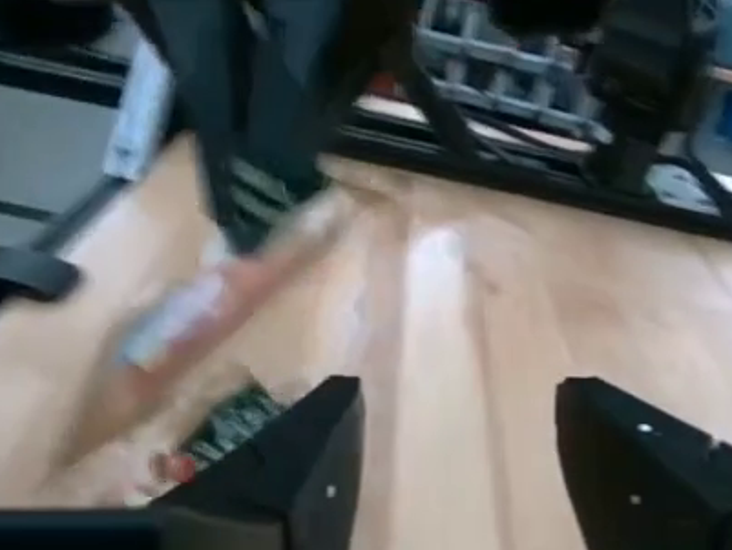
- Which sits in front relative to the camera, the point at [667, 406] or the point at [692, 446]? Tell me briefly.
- Closer: the point at [692, 446]
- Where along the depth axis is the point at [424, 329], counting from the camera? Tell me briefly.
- Roughly 12.4 in from the viewpoint.
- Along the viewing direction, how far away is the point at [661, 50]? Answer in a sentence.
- I'd estimate 16.4 in.
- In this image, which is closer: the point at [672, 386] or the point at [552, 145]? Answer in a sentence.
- That's the point at [672, 386].
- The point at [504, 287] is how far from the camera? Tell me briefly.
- 14.4 in, roughly.
